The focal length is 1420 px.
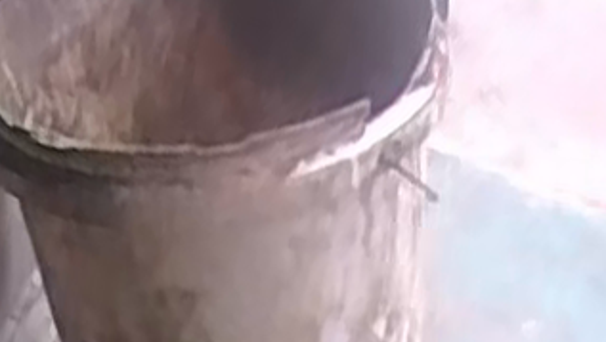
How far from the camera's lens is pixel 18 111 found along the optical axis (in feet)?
2.959

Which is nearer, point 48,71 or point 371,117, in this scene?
point 371,117

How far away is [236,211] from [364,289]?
126mm

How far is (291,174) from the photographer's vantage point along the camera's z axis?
759 millimetres

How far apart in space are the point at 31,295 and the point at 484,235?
1.275 ft

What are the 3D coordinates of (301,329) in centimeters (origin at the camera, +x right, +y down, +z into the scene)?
(-0.1, 9.6, 85.6)

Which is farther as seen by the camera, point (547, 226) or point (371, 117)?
point (547, 226)

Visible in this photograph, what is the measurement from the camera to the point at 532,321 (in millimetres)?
1069

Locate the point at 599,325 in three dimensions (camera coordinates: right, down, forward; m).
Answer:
(0.212, 0.111, 1.045)

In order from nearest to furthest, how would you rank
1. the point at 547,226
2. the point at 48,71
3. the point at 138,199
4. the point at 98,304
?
the point at 138,199 → the point at 98,304 → the point at 48,71 → the point at 547,226

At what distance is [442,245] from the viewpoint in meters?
1.200

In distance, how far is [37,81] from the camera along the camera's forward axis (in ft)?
3.022

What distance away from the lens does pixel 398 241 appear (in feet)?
2.842

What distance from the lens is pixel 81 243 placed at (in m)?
0.811

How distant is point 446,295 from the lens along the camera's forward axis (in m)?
1.125

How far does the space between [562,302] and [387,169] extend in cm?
33.0

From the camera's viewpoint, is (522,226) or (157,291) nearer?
(157,291)

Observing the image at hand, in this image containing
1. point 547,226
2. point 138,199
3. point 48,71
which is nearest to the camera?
point 138,199

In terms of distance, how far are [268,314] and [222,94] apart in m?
0.224

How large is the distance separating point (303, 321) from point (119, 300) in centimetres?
11.1

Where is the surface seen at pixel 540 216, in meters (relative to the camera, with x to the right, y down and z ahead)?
(0.184, 0.036, 1.134)

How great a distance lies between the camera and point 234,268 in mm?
809

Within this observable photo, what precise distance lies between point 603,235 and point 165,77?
0.353m
